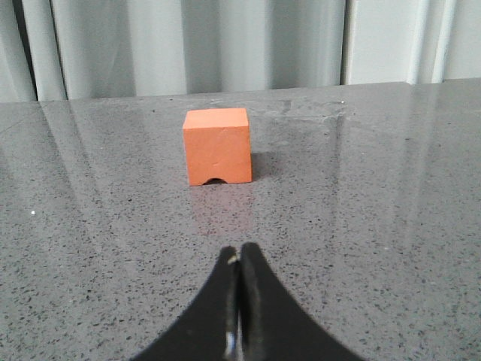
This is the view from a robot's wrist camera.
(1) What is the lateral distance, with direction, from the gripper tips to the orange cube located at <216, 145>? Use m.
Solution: Left by 0.025 metres.
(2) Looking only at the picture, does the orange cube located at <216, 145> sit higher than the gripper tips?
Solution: Yes.
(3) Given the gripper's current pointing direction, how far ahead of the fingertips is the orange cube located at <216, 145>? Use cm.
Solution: About 23.7 centimetres.
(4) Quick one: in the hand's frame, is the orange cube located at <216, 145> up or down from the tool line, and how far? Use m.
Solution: Down by 0.028 metres.
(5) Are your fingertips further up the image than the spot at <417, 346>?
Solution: Yes.
